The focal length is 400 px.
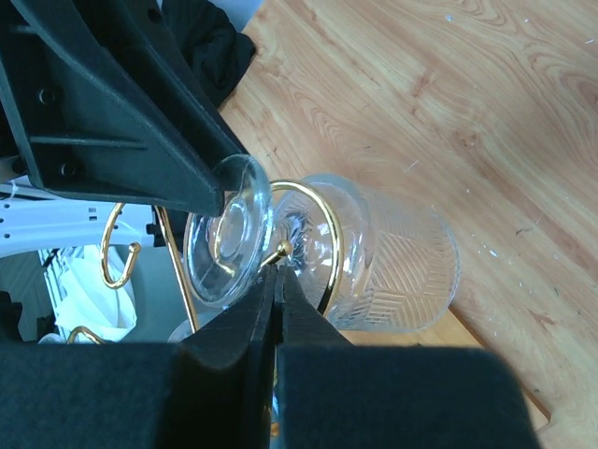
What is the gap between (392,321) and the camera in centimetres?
18.5

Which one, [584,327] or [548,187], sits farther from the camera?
[548,187]

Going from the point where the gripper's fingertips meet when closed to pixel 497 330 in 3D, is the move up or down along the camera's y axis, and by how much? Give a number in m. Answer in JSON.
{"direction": "down", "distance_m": 0.086}

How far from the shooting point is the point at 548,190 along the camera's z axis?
0.386 meters

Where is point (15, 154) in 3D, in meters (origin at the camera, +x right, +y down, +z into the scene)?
(-0.116, -0.028, 0.161)

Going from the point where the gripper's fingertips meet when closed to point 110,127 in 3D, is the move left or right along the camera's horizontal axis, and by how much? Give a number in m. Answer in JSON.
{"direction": "left", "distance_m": 0.064}

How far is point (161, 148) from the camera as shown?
14.5cm

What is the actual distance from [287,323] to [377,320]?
98 millimetres

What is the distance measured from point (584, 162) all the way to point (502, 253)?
11.1 centimetres

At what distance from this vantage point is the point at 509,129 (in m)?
0.411

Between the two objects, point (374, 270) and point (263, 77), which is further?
point (263, 77)

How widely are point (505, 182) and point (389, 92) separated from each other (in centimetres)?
17.7

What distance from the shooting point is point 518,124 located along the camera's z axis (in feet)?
1.334

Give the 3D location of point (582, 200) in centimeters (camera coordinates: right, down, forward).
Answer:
(26.0, -2.2, 36.9)

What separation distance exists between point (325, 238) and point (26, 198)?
451 millimetres

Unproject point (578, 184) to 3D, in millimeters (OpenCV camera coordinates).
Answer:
(259, -37, 372)

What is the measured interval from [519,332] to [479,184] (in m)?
0.151

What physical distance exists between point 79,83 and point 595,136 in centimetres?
41.8

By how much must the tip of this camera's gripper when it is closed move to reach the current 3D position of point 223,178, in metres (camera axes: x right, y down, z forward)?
(-0.021, -0.036, 0.002)

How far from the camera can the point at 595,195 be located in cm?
36.4

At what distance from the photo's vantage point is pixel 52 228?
44.7 cm

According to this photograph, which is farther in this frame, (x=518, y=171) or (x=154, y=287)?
(x=154, y=287)

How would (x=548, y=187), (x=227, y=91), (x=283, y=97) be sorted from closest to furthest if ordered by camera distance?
(x=548, y=187) < (x=283, y=97) < (x=227, y=91)

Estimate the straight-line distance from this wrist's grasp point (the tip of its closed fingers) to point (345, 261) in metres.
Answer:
0.027

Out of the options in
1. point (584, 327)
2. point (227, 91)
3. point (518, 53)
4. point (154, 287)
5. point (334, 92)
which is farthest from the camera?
point (154, 287)

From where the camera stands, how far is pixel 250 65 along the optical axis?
63.8 centimetres

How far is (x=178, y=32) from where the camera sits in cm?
61.1
